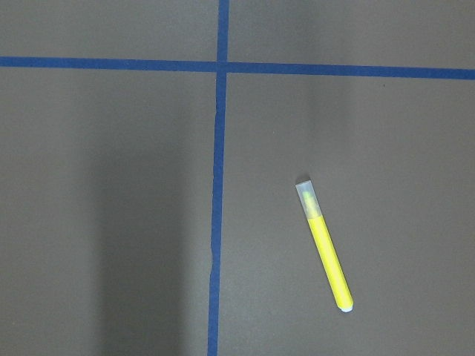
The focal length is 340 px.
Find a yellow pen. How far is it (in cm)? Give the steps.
Location: (340, 289)
Opposite edges: (303, 183), (348, 311)
Size in the image = sqrt((348 - 303)^2 + (311 - 183)^2) = 136 px
True size ≈ 13.6 cm
Depth = focal length * true size / size in the image = 340 * 13.6 / 136 = 34.0 cm
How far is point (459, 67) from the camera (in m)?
0.334
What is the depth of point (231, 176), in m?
0.341
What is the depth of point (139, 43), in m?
0.336
